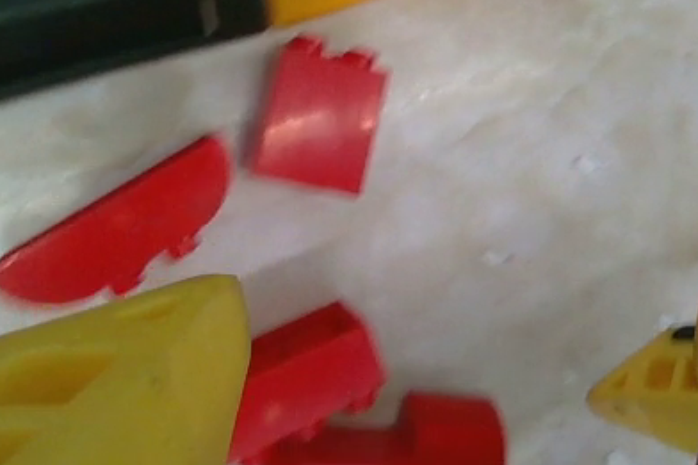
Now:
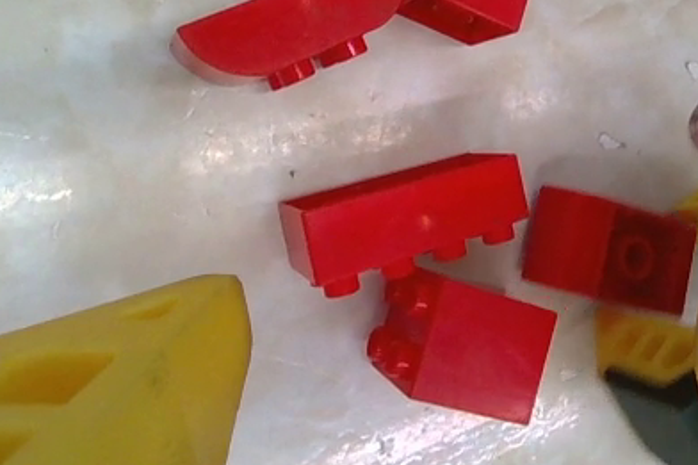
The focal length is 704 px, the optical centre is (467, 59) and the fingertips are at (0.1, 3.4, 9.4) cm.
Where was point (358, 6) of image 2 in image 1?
[181, 209]
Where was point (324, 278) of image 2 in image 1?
out of view
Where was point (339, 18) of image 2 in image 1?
[161, 226]
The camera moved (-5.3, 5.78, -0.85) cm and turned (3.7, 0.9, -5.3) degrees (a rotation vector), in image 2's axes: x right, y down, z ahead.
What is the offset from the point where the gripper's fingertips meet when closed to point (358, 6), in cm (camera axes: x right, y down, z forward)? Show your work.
Same point in image 1: (181, 209)
Lens distortion: small
With the camera's turn undone = (181, 209) rotated by (-3.7, -0.9, 5.3) degrees = (149, 230)
Shift in y = 230 - 6 = 224 px
Pixels from centre = 230 - 59 = 171 px
Depth = (focal length · move down - pixels from centre · move ahead) / shift = (704 · 5.78 - 171 · (-0.85)) / 224 = (4069.12 - (-145.35)) / 224 = 4214.47 / 224 = 18.8 cm
Right of the camera = (x - centre x) · depth / focal length = (358 - 467) · 18.8 / 704 = -2.9 cm
Down from the camera = (y - centre y) · depth / focal length = (6 - 59) · 18.8 / 704 = -1.4 cm
Offset = (right, down, depth) - fingertips = (-2.9, -1.4, 18.8) - (0.1, 3.4, 9.4) = (-3.0, -4.8, 9.4) cm
Between the fingers? no
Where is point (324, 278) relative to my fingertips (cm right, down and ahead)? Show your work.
Same point in image 1: out of view, so can't triangulate
Depth by eye ≈ 17.6 cm
Right of the camera = (x - centre x) · depth / focal length = (324 - 467) · 17.6 / 704 = -3.6 cm
Down from the camera = (y - centre y) · depth / focal length = (278 - 59) · 17.6 / 704 = 5.5 cm
Offset = (right, down, depth) - fingertips = (-3.6, 5.5, 17.6) - (0.1, 3.4, 9.4) = (-3.7, 2.1, 8.2) cm
Between the fingers? no
